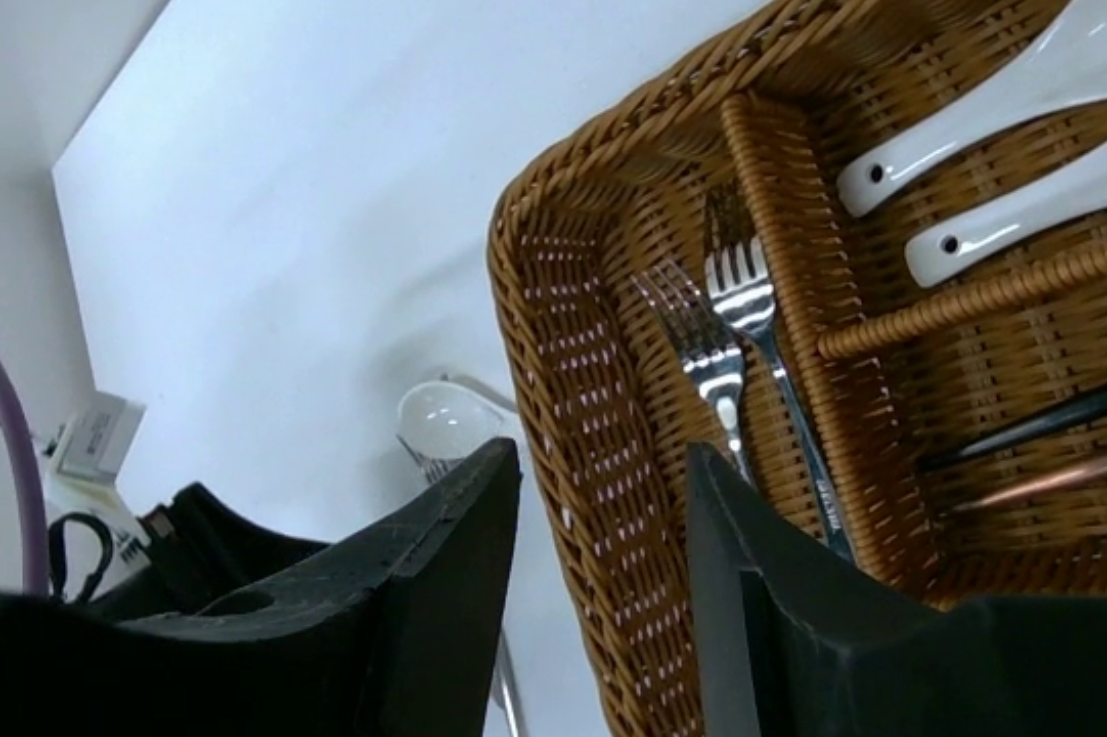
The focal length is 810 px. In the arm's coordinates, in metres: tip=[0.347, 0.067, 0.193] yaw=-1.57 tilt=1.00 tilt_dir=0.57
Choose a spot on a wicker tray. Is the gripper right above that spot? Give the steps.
Wicker tray: pixel (905, 369)
Spot straight below the gripper: (931, 376)
Gap right in the picture ~ -0.009 m
Gap up in the picture ~ 0.001 m
Picture right, in the arm's axes = (cos(yaw), sin(yaw)) = (cos(-1.57), sin(-1.57)) = (0.001, -1.000)
Picture up, in the arm's axes = (-sin(yaw), cos(yaw)) = (1.000, 0.001)
Move = gap right * picture right + gap up * picture up = -0.009 * (0.001, -1.000) + 0.001 * (1.000, 0.001) = (0.001, 0.009) m
Target = tip + move = (0.347, 0.067) + (0.001, 0.009) = (0.348, 0.076) m
Distance to move = sqrt(0.001**2 + 0.009**2) = 0.009 m
Lined up (within 0.02 m)? 0.009 < 0.02, so yes
